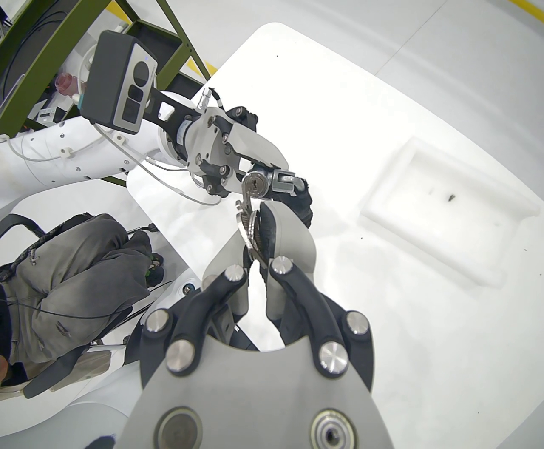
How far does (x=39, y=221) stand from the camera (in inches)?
57.55

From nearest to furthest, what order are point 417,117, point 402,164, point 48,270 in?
1. point 402,164
2. point 417,117
3. point 48,270

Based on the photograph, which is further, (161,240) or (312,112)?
(161,240)

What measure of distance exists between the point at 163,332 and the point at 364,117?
0.504m

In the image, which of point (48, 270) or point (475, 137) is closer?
point (48, 270)

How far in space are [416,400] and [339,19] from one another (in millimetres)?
1713

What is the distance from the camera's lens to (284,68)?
1.578 feet

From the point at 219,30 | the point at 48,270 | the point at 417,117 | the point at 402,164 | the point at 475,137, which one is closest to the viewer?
the point at 402,164

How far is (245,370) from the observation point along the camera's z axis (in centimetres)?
5.6

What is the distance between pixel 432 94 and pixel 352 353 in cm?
140.0

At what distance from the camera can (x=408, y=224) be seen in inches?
14.21

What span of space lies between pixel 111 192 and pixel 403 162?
164.6 centimetres

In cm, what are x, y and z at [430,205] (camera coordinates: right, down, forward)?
(31.6, -2.2, 36.3)

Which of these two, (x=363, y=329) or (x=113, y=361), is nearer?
(x=363, y=329)

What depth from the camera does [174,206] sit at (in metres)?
0.499

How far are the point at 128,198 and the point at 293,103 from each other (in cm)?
131.0

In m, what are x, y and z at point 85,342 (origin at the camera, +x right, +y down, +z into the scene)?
(-0.575, 0.405, 0.622)

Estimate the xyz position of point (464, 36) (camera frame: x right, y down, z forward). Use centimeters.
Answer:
(112.7, -100.7, 94.7)

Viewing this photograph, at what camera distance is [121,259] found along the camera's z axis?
666mm

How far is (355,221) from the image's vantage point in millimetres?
403

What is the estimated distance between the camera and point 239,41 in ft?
4.045

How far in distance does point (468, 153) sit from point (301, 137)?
0.339m

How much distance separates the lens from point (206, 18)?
132.1cm
